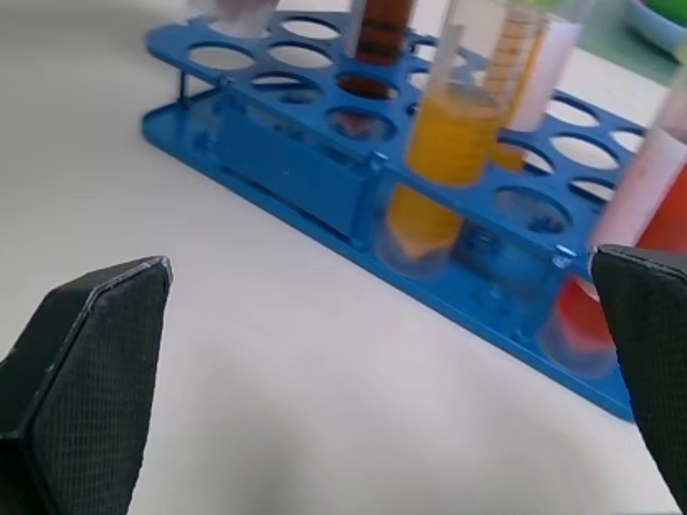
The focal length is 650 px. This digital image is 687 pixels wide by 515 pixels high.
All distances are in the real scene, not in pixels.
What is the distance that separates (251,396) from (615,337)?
114mm

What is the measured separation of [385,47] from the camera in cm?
28.1

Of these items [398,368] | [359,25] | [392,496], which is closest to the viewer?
[392,496]

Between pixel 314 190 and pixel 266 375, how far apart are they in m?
0.079

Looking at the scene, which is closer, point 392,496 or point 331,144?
point 392,496

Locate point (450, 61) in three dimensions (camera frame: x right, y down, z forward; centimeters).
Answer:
(3.3, -6.0, 20.0)

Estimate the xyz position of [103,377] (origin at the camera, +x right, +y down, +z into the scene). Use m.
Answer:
(-0.028, 0.014, 0.075)

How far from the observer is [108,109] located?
292 millimetres

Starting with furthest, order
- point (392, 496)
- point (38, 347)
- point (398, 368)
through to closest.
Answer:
point (398, 368) → point (392, 496) → point (38, 347)

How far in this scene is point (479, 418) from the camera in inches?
7.89

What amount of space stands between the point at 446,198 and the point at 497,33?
0.053m

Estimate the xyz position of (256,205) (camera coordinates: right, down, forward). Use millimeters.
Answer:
(-34, -21, 261)

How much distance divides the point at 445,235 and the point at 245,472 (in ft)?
0.362

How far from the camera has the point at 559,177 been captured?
239 mm

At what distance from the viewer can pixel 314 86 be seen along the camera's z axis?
0.260 metres

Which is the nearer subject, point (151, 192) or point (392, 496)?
point (392, 496)

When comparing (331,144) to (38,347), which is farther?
(331,144)

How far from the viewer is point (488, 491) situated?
0.590 ft

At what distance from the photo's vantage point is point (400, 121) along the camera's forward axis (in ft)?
0.812

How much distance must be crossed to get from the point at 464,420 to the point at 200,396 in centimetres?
7.9

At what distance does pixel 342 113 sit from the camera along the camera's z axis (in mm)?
248

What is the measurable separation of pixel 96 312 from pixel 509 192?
180mm

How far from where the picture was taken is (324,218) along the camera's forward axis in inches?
9.75
